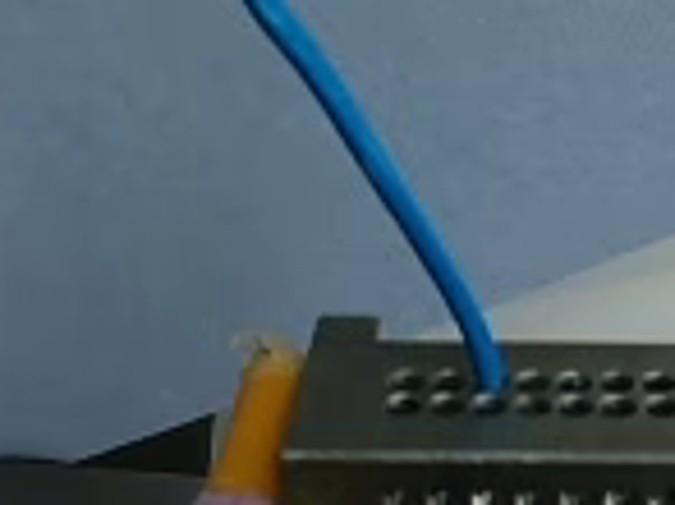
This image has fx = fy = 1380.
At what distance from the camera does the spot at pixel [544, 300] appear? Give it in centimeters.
99.6 centimetres.
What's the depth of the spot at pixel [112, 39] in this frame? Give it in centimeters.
72.6 centimetres.
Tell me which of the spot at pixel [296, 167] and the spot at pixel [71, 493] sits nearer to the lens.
The spot at pixel [296, 167].
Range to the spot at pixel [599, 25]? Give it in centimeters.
68.8 centimetres.
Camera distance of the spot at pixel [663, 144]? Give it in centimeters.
72.8 centimetres.
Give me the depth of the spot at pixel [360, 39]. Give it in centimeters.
70.9 centimetres.
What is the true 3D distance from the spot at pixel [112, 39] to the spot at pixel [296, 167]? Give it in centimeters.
11.8 centimetres.
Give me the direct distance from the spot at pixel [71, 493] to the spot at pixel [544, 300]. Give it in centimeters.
34.7 centimetres.
